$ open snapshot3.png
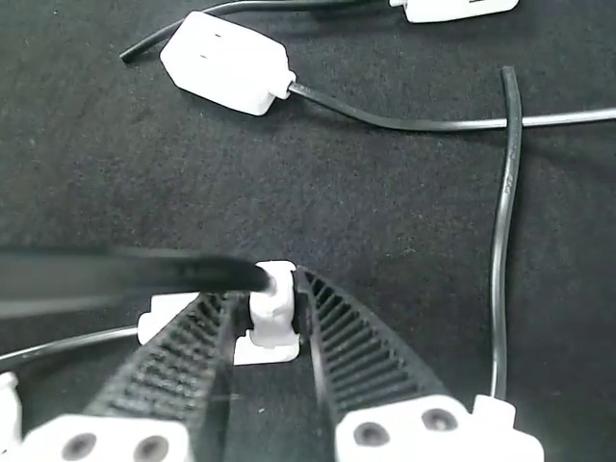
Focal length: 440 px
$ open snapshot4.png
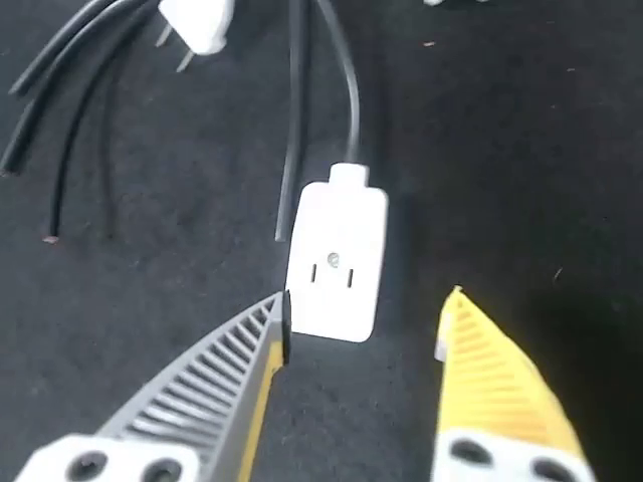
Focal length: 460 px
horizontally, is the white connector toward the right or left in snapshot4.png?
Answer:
left
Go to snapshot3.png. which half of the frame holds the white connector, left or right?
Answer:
left
